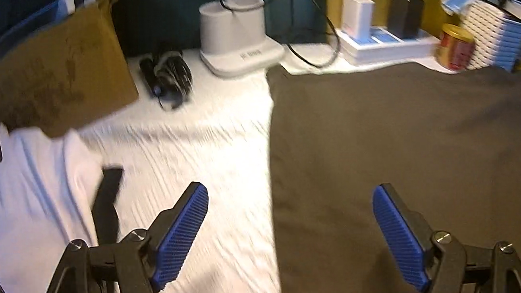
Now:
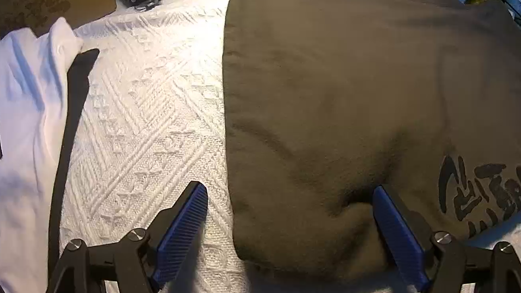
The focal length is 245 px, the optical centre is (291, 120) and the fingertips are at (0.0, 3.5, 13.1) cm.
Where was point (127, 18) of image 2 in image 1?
[152, 126]
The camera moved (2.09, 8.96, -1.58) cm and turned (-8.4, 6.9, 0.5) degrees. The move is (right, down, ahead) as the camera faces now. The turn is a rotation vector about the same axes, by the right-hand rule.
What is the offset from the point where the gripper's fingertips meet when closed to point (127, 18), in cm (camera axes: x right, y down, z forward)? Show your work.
Match in image 1: (152, 126)
Lens distortion: too large to triangulate
Depth ≈ 20.6 cm
Right of the camera ≈ -18.0 cm
Down from the camera ≈ -11.3 cm
From the fingertips = (right, down, depth) − fingertips = (-18.0, -11.3, 20.6) − (0.0, 3.5, 13.1) = (-18.0, -14.8, 7.5) cm
Between the fingers? no
